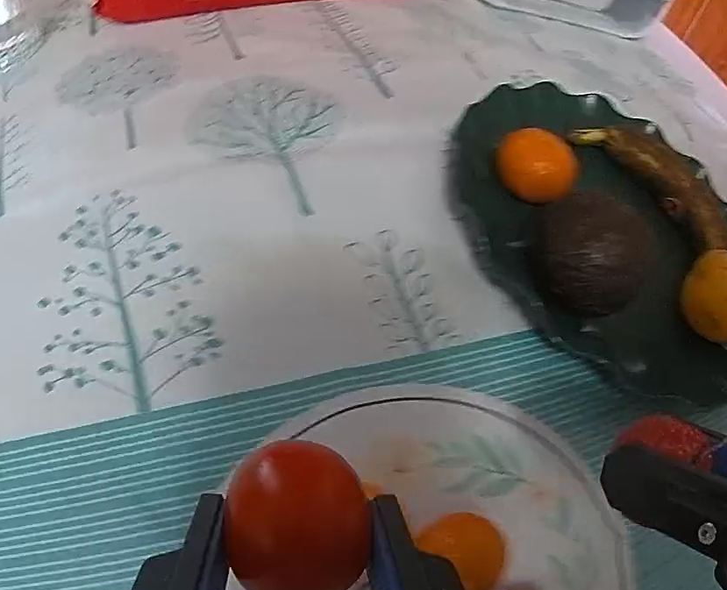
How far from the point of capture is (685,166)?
0.324 metres

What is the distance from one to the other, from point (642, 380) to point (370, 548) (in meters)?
0.192

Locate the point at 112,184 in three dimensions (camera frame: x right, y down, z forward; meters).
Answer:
(-0.134, -0.065, 0.270)

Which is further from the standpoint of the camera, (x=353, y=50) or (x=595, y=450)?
(x=353, y=50)

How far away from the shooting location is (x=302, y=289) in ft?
0.833

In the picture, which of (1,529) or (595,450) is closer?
(1,529)

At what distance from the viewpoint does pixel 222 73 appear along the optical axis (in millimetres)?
338

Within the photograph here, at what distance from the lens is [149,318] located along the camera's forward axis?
9.09 inches

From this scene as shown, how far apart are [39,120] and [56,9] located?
0.574ft

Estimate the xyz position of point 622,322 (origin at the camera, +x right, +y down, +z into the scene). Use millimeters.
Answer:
(144, 10, 276)

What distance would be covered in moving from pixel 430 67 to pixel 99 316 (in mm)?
296

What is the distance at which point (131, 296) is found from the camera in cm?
23.5

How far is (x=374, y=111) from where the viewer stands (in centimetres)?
33.8

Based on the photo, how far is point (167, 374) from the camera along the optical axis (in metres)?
0.218

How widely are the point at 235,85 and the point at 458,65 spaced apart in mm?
173

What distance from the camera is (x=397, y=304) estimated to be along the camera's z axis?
0.260m

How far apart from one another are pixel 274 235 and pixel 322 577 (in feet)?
0.638

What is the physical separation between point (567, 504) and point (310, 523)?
16.9 centimetres

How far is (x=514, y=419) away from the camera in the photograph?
23.9 cm

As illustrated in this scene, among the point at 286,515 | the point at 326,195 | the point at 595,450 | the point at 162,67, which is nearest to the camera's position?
the point at 286,515

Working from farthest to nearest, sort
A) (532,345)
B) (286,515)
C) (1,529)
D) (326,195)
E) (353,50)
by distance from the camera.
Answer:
(353,50) → (326,195) → (532,345) → (1,529) → (286,515)

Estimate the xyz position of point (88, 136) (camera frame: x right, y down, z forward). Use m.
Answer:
(-0.162, -0.102, 0.288)

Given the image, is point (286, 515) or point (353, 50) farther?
point (353, 50)
